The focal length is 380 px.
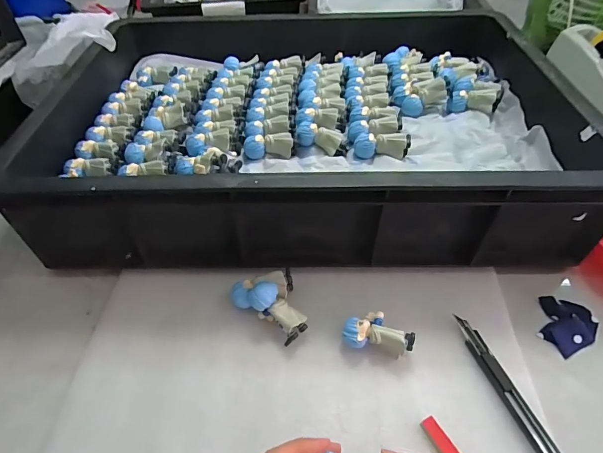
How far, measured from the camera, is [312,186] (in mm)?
339

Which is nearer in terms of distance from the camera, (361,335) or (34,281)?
(361,335)

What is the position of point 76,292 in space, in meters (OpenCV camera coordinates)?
(-0.243, 0.072, 0.399)

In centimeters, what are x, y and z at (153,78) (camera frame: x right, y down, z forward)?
(-22.2, -22.0, 58.2)

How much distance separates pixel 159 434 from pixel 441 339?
0.862 feet

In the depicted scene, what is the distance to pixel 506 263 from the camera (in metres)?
0.429

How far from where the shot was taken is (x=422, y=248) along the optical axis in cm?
41.0

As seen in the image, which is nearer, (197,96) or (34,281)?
(34,281)

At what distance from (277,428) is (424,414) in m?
0.123

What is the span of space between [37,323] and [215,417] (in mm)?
220

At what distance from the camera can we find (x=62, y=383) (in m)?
0.326

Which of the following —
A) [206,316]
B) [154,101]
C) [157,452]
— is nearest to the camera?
[157,452]

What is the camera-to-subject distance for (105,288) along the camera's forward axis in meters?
0.398

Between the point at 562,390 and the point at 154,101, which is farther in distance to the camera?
the point at 154,101

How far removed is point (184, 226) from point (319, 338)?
172 millimetres

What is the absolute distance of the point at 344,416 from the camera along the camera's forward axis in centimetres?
30.9

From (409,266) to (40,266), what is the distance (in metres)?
0.409

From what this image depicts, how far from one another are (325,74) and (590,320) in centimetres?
43.8

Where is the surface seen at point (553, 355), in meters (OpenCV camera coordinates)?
(0.233, 0.120, 0.350)

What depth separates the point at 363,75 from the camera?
0.567m

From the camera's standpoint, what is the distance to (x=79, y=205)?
1.129 feet

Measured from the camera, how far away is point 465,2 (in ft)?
2.474

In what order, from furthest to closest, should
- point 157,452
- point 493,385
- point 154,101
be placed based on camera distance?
point 154,101 > point 493,385 > point 157,452
